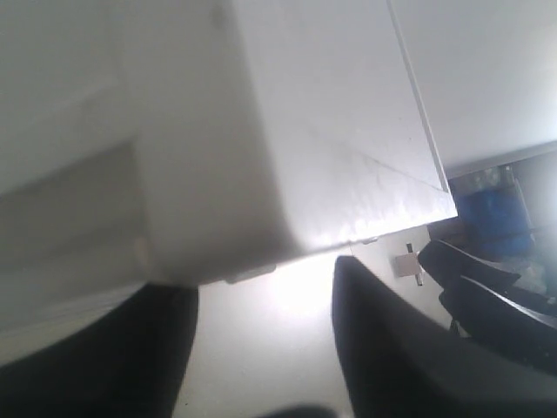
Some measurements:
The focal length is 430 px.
### What distance separates the bottle located at (x=492, y=222) from the camera? Answer in a sentence.
I'd say 3.45 metres.

### Let me know the depth of the point at (x=174, y=392). Answer in a sentence.
I'd say 0.10 metres.

### The point at (x=487, y=37) — depth? Answer in a sentence.
Its depth is about 0.70 metres.

### Could you estimate how far the point at (x=519, y=180) is from the camera? Answer in a sentence.
It's 3.34 metres away.

### How far is the point at (x=365, y=326) from where the picture was taken? Answer in a sentence.
The camera is 0.09 metres from the point at (x=365, y=326).

### Depth to the point at (x=533, y=219), please. Answer in a sentence.
The depth is 3.33 metres.

### Find the distance between the point at (x=393, y=367) and the camera. Tell me briefly.
0.07 metres.

